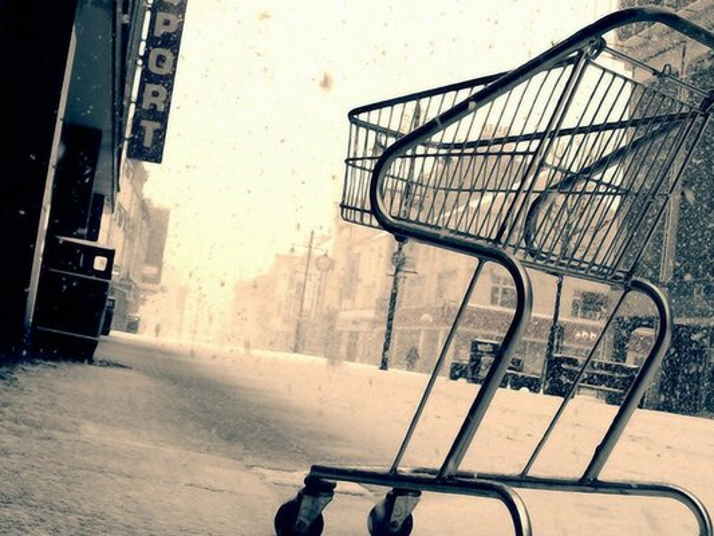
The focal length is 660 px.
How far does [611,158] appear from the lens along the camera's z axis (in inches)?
83.8

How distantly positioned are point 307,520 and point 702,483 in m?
3.39

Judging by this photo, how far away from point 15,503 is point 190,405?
3084 mm

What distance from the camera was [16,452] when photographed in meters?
2.24

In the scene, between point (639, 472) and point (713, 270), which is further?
point (713, 270)

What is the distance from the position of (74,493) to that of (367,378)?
1082cm

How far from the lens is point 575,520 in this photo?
260 cm

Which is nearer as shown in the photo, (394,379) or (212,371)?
(212,371)

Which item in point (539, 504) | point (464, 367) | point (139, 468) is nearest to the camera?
point (139, 468)

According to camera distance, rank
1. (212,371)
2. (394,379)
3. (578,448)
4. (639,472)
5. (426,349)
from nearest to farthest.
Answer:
(639,472) → (578,448) → (212,371) → (394,379) → (426,349)

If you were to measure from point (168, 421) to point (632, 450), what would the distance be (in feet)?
12.7

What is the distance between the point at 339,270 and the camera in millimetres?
64278

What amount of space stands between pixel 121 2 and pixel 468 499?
17.2 feet

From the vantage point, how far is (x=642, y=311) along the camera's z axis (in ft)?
71.6

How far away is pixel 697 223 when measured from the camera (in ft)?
65.6

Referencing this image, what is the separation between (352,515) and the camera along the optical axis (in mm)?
2313

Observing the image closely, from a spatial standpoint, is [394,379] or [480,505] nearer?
[480,505]

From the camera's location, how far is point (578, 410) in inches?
424

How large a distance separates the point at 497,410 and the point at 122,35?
20.1 ft

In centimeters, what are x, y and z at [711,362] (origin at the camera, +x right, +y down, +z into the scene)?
(1031, 274, 1916)

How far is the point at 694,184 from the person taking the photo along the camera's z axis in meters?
20.5

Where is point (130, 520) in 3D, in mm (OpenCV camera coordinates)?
(-599, 669, 1767)

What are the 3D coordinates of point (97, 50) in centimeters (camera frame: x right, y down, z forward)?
(-298, -250, 766)
